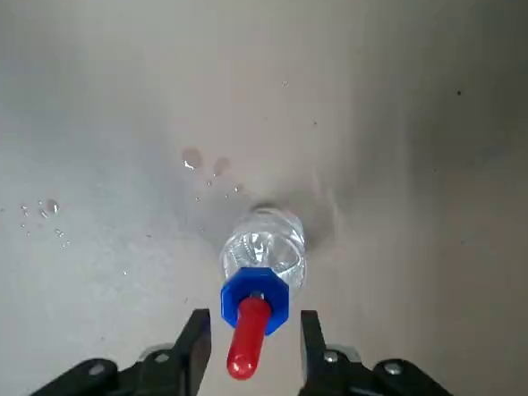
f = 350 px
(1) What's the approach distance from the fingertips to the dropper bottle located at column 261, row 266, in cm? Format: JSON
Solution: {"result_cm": 3.5}
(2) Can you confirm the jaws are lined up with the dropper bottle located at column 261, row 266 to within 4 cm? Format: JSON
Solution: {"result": true}
